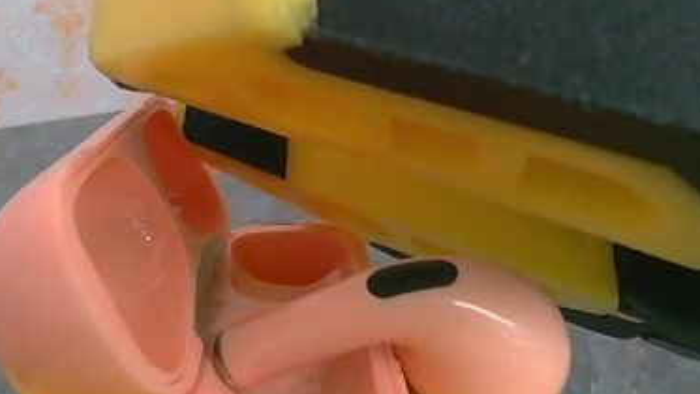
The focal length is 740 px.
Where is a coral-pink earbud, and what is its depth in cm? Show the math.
Pixel: (441, 329)
Edge pixels: (267, 310), (570, 355)
Apparent size = √((570 − 267)² + (355 − 310)²) = 306 px
Physical size ≈ 2.7 cm
Distance = focal length × physical size / apparent size = 740 × 2.7 / 306 = 6.5 cm
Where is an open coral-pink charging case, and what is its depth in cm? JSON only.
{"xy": [76, 301], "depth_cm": 5.1}
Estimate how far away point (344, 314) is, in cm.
6.5
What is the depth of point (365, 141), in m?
0.064
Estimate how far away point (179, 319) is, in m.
0.068
